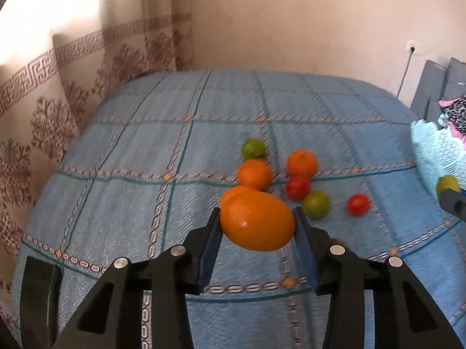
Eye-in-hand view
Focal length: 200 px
### With only the camera's flash lighting them and equally reflective surfaces, which should I tell someone will look brighter, the large orange at (x=257, y=221) or the green fruit at (x=316, y=202)?
The large orange

### If the camera's view of one object were obstructed by the other after lining them up, which would be getting obstructed, the green fruit at (x=316, y=202) or the large orange at (x=257, y=221)?
The green fruit

### Would the green fruit at (x=316, y=202) have to move leftward in the picture to reach its centre?
Yes

### If an object at the centre and the blue checked cloth at (x=145, y=176) were listed from right to left, would the blue checked cloth at (x=145, y=176) be listed before or after the centre object?
After

